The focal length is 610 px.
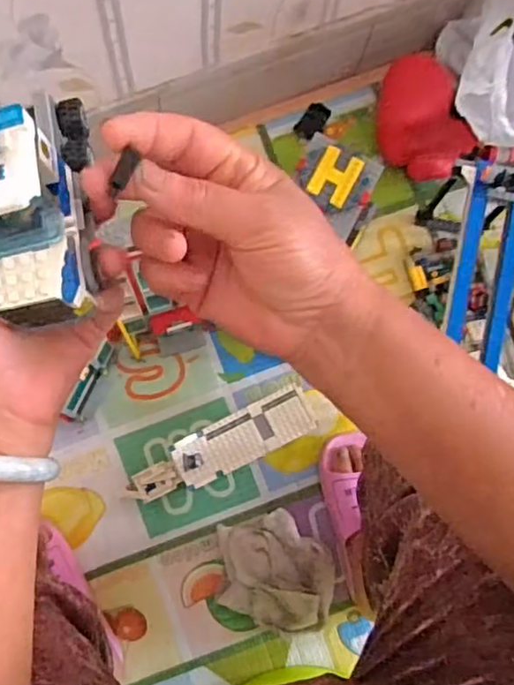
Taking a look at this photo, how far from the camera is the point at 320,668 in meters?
0.763

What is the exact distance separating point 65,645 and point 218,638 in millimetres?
423

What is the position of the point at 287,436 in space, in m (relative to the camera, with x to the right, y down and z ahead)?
(0.037, 0.126, 0.764)

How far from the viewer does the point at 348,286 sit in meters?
0.306

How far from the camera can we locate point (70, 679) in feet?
1.240

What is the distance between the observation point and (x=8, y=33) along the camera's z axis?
2.104 feet

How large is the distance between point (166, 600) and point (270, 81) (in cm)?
71.0

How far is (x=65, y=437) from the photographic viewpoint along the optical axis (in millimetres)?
801

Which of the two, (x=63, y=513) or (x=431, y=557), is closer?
(x=431, y=557)

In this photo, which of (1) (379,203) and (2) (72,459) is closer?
(2) (72,459)

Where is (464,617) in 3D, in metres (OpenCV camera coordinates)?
(0.137, 0.184, 0.386)

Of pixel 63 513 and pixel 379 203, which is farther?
pixel 379 203

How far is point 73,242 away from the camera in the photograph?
0.993 ft

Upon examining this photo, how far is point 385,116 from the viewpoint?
0.891 metres

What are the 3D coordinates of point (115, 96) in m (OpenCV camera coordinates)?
(-0.173, -0.282, 0.784)

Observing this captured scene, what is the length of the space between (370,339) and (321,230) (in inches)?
2.23

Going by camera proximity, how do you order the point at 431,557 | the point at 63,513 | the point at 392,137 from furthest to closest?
1. the point at 392,137
2. the point at 63,513
3. the point at 431,557

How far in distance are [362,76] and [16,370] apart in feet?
2.592

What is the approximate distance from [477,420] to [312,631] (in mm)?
559

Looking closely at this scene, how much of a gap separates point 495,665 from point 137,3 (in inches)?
27.02

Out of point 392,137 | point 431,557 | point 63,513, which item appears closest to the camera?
point 431,557

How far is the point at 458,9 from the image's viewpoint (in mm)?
929

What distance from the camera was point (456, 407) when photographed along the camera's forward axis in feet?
1.002
